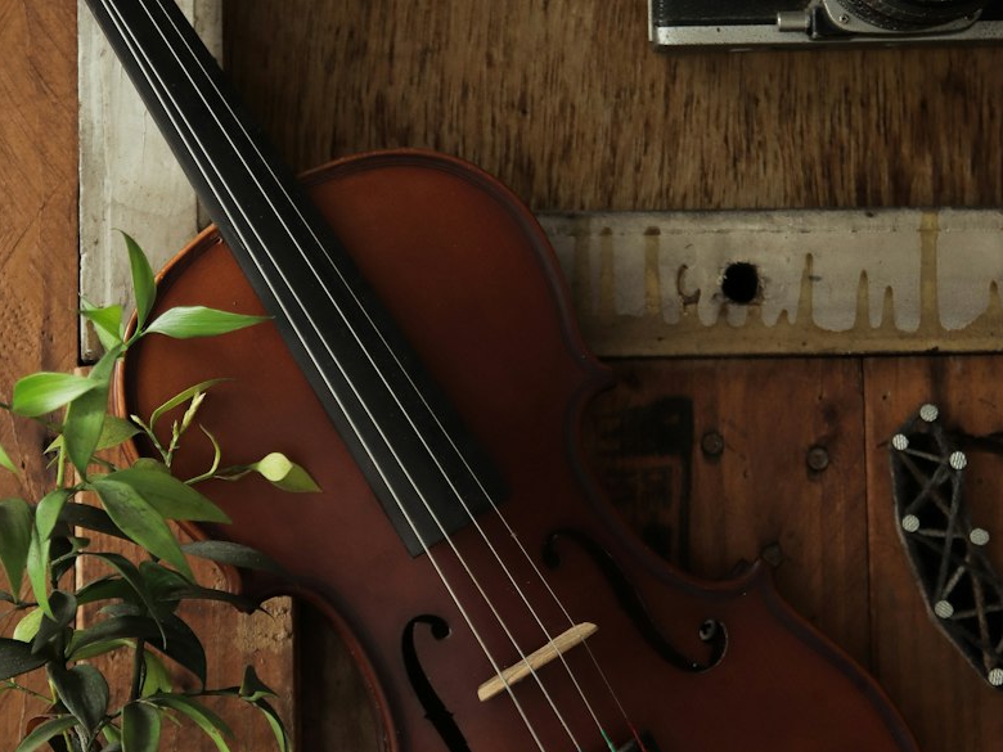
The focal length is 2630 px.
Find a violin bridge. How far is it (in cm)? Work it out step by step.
Pixel: (535, 661)
Edge pixels: (477, 697), (593, 624)
Apparent span = sqrt((593 - 477)^2 + (697 - 624)^2) = 137 px
Actual span ≈ 4.4 cm
Distance from the camera = focal length * actual span / apparent span = 2630 * 4.4 / 137 = 84.5 cm
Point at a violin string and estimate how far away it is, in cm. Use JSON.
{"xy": [192, 145], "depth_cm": 86.1}
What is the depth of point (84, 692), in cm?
79.8
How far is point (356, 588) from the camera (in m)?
0.847
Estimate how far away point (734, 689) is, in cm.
85.8
